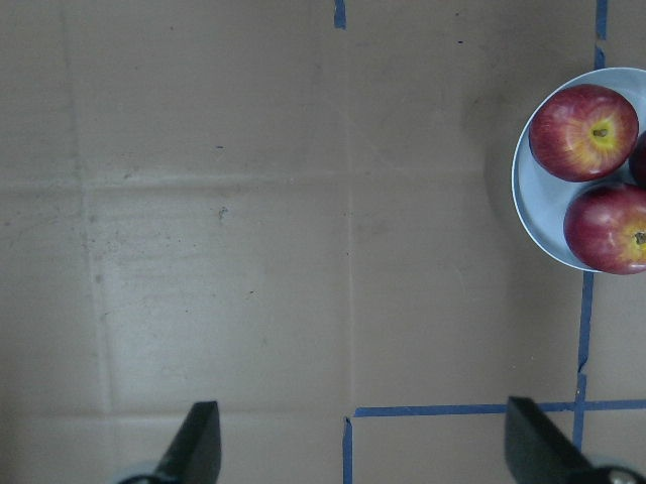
- Left/right offset of the smooth round apple seen at (583, 130) with respect to the end effector?
1) 18.8 cm to the left
2) 18.8 cm to the right
- 2) 18.8 cm to the right
- How far forward must the end effector still travel before its fingertips draw even with the smooth round apple seen at (583, 130)?
1) 70.4 cm
2) 126.0 cm
3) 22.0 cm
4) 39.3 cm
- 3) 22.0 cm
- Which one, up or down in the camera frame, makes the tool point straight at the smooth round apple seen at (583, 130)?
1) down
2) up
- 2) up
